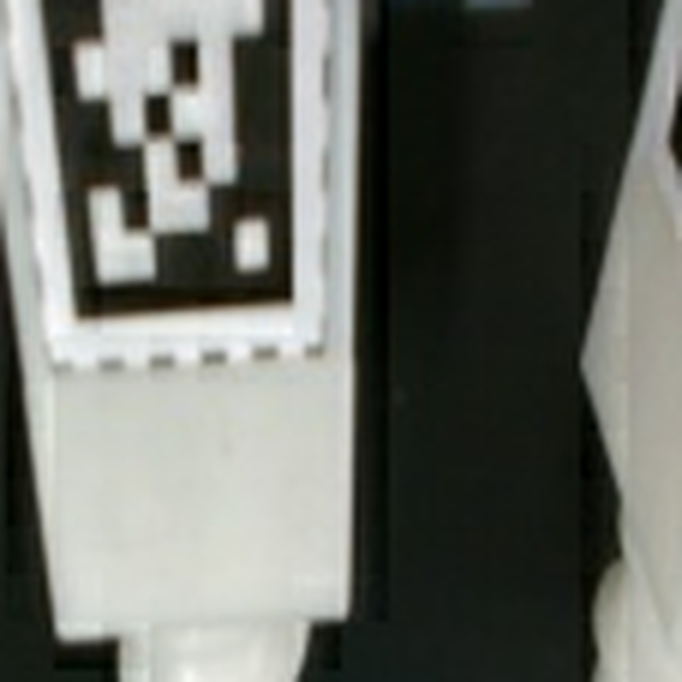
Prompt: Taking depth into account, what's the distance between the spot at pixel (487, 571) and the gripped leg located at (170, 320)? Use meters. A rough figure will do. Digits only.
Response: 0.07

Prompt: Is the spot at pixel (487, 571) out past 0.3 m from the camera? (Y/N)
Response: N

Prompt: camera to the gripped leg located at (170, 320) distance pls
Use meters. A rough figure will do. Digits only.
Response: 0.08

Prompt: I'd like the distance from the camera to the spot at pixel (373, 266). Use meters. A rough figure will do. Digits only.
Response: 0.12

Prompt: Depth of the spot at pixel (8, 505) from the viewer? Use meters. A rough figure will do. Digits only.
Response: 0.13

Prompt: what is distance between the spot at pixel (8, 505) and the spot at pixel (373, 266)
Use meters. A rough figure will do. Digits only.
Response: 0.05

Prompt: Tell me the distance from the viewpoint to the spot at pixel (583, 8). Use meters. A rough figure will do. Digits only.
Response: 0.11

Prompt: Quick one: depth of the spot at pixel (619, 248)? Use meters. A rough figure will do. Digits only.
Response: 0.12

